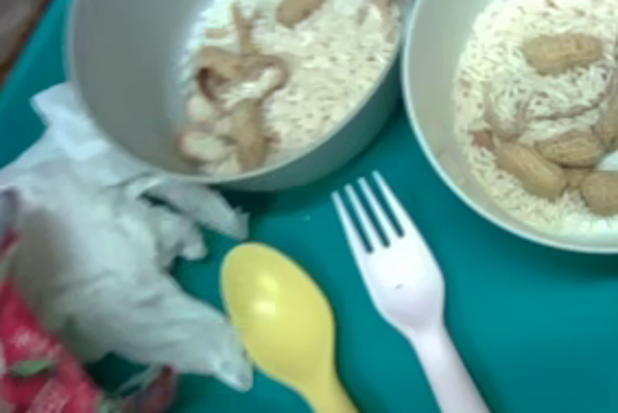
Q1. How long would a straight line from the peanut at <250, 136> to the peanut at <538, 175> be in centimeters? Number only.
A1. 10.1

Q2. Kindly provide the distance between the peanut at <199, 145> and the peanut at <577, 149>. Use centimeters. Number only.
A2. 13.6

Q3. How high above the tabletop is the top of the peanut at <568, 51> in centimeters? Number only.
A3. 1.6

